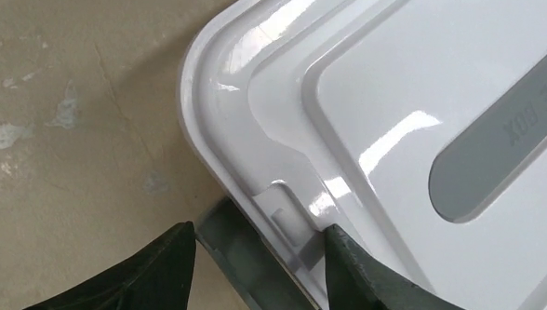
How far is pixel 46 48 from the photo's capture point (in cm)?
23.7

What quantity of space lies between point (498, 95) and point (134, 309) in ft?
0.562

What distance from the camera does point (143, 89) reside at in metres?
0.262

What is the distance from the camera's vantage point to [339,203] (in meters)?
0.151

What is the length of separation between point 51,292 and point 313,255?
0.202m

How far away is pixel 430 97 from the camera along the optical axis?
0.165m

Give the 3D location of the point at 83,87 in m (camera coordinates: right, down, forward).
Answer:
(-0.117, -0.042, 0.248)

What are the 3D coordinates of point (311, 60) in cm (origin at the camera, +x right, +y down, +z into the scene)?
(1.4, -3.4, 14.6)

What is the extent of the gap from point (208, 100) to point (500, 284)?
164 millimetres

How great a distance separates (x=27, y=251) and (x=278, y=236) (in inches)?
7.57

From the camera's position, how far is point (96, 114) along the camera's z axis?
9.96 inches

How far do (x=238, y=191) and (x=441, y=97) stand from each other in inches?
3.73

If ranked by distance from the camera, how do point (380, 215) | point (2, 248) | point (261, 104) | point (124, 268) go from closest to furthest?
point (124, 268), point (261, 104), point (380, 215), point (2, 248)

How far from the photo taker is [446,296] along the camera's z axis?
0.179m

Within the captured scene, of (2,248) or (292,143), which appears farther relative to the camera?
(2,248)

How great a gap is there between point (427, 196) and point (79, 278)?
22.5cm

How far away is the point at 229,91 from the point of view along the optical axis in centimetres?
13.4

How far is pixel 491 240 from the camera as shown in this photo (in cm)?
18.5

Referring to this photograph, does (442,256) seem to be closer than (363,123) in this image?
No

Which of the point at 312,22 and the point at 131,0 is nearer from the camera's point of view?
the point at 312,22

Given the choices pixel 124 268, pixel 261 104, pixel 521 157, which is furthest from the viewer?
pixel 521 157

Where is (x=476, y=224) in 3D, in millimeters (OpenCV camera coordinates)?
(93, 32, 181)

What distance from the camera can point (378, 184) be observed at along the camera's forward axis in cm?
16.0
